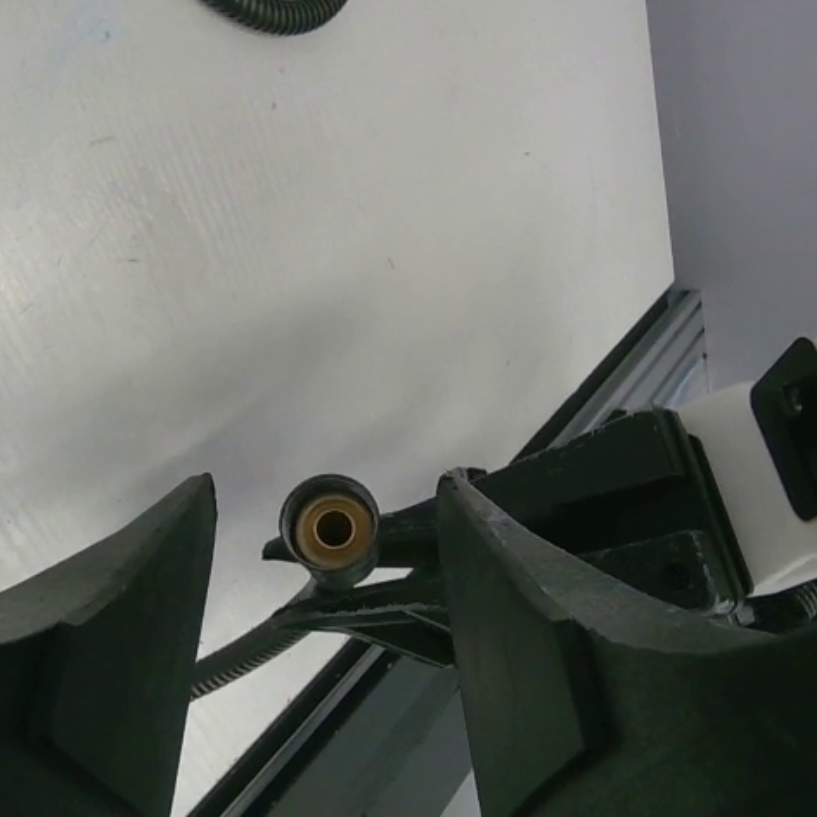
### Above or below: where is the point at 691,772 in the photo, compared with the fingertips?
below

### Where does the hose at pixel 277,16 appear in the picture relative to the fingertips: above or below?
above

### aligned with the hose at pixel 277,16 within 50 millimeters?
yes

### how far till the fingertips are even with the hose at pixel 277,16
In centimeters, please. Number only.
22.2

